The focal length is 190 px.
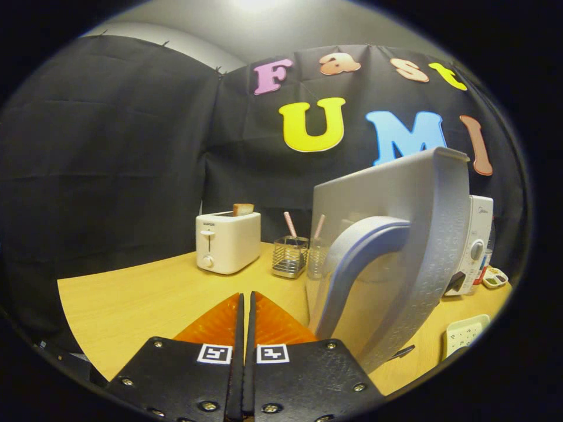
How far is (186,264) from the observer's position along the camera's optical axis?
0.49 meters

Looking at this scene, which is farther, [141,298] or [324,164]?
[324,164]

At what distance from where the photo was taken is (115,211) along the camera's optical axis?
0.58 m

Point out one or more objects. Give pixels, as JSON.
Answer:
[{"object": "microwave door", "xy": [399, 252]}]

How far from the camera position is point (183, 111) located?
0.81 metres

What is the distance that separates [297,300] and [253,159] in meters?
0.74

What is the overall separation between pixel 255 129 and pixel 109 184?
0.74 metres

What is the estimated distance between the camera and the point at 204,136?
0.95 metres

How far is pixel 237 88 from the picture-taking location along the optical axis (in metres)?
0.94

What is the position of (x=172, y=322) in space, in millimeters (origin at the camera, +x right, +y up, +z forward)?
(-169, -210, 224)

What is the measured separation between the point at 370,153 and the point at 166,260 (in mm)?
849

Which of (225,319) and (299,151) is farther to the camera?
(299,151)

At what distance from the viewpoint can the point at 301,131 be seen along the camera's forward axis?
787 mm

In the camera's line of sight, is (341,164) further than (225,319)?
Yes

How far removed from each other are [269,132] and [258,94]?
33.0cm

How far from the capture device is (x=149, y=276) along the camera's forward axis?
374 mm

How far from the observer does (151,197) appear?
2.380ft

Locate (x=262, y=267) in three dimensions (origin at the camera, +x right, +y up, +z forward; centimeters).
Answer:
(-5.2, -18.7, 53.1)
